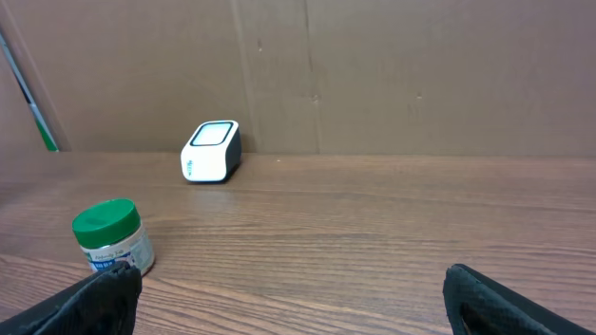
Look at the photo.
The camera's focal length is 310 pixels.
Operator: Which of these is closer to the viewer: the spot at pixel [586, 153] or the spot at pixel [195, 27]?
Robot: The spot at pixel [586, 153].
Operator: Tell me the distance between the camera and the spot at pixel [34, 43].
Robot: Approximately 78.2 cm.
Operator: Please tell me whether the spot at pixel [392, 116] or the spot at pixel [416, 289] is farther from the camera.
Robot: The spot at pixel [392, 116].
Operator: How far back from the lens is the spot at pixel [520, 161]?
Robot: Approximately 52.6 cm.
